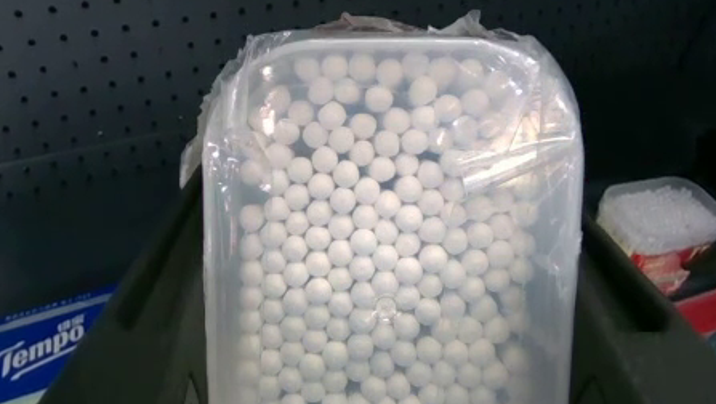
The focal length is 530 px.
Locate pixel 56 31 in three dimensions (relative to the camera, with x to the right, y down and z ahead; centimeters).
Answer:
(-24.6, -13.8, 41.1)

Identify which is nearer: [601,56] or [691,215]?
[691,215]

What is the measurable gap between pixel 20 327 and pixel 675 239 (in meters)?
0.482

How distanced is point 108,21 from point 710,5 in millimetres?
681

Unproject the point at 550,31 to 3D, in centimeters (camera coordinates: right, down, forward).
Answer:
(21.2, -19.0, 59.5)

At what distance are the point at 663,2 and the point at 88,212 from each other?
26.39 inches

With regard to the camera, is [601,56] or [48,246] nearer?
[48,246]

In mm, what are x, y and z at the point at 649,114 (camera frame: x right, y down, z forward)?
(343, -103, 639)

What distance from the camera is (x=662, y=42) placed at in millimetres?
669

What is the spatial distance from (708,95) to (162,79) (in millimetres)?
648

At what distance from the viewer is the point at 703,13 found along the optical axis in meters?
0.659

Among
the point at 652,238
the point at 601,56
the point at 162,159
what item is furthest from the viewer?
the point at 601,56

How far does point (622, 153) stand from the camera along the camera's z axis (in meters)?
0.587

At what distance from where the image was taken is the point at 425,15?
524mm

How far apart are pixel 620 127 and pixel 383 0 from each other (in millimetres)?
319

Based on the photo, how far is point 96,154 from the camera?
0.497m

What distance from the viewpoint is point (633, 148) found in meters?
0.595

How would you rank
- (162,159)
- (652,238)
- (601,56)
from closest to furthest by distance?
(652,238), (162,159), (601,56)

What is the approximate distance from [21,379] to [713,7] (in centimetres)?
80.5

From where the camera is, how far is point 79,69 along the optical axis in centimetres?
43.7

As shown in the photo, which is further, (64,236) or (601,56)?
(601,56)

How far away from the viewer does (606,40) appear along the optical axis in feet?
2.080

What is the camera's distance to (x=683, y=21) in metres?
0.658
